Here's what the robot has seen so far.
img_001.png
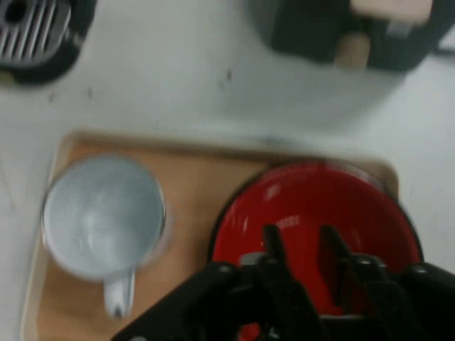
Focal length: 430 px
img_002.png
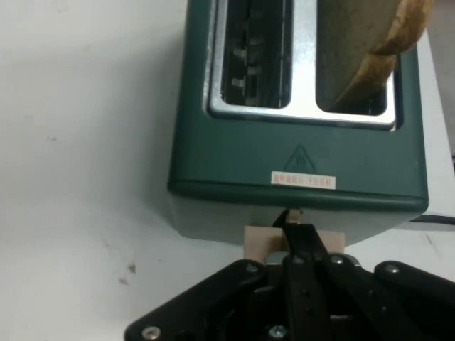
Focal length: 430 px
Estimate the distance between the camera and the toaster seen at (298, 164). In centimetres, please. 20.8 centimetres
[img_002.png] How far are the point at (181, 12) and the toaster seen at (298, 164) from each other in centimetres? 27.3 centimetres
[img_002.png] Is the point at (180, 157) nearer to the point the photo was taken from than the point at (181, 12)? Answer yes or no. yes
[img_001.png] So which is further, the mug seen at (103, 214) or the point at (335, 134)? the point at (335, 134)
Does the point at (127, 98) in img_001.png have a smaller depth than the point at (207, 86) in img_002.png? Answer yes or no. no
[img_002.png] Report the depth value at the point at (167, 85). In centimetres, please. 39.7 centimetres
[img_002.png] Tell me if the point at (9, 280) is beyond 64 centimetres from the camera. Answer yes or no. no
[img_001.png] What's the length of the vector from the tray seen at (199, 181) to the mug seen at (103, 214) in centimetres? 9.1 centimetres
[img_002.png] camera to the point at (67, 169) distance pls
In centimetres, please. 37.0 centimetres
